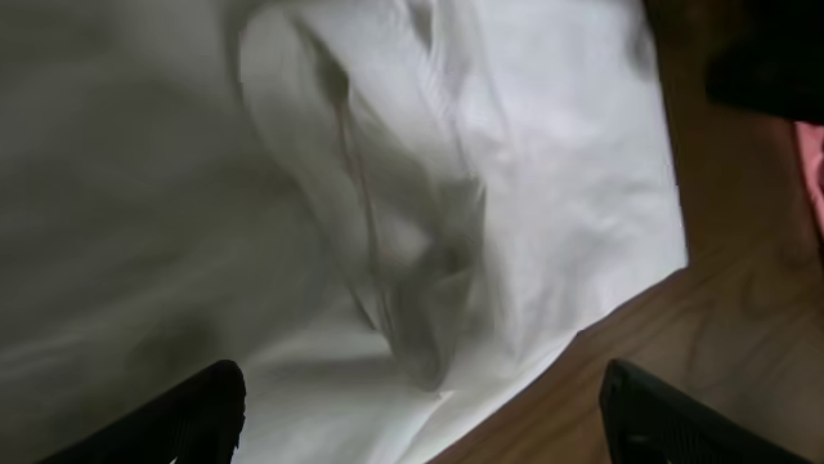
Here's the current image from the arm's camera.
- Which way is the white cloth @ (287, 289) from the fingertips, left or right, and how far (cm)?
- Probably 3.7 cm left.
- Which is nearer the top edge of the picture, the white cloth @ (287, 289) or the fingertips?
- The white cloth @ (287, 289) is closer to the top edge than the fingertips.
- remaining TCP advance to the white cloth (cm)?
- I'd say 3.2 cm.
